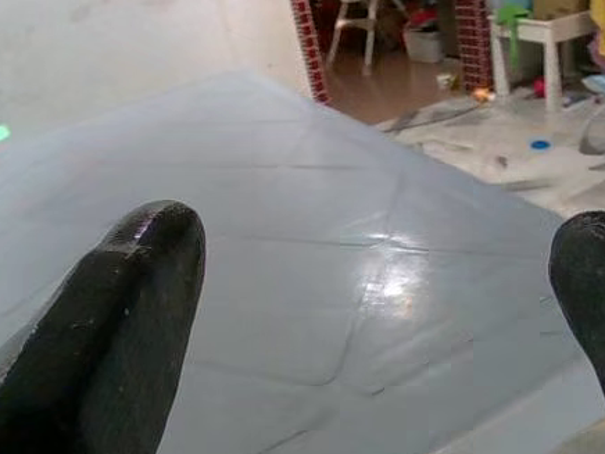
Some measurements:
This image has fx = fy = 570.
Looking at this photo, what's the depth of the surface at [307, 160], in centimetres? 51.5 centimetres
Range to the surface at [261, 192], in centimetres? 47.6 centimetres
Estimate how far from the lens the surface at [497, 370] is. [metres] 0.233 metres
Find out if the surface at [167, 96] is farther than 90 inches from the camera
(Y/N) N
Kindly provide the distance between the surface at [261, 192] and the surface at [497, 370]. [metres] 0.284 metres
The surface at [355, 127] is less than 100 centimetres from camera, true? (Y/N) Y
